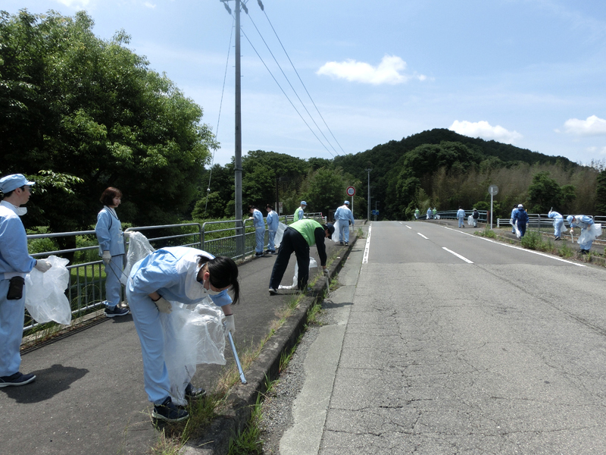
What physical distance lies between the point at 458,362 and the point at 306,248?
326 centimetres

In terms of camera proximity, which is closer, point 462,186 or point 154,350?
point 154,350

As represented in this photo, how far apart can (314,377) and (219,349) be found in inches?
55.5

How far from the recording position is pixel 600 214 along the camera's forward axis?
36.7 metres

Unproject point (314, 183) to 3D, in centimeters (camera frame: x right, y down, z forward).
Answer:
(180, -668, 6303)

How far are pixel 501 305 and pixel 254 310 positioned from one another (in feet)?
13.2

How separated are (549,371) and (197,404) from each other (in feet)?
11.0

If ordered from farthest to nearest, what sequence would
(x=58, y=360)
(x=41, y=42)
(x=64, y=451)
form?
(x=41, y=42), (x=58, y=360), (x=64, y=451)

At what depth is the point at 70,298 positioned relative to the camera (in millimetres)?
5371

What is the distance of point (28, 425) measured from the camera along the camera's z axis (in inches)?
113

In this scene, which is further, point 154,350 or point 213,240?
point 213,240

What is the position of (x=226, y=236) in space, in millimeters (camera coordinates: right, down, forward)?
(-2155, 247, 11633)

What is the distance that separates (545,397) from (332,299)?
444 cm

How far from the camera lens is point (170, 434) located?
2695 millimetres

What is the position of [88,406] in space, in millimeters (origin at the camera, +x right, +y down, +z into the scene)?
(-1658, 1383, 3172)

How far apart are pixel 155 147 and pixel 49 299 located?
11183mm

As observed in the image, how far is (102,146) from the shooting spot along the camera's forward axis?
1291cm

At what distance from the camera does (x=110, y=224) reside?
5551 mm

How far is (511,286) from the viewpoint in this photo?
8.35 metres

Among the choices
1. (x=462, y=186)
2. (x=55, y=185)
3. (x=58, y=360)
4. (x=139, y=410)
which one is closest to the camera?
(x=139, y=410)

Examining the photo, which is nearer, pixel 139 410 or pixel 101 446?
pixel 101 446

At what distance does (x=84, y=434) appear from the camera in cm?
278

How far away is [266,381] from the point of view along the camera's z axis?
369 centimetres
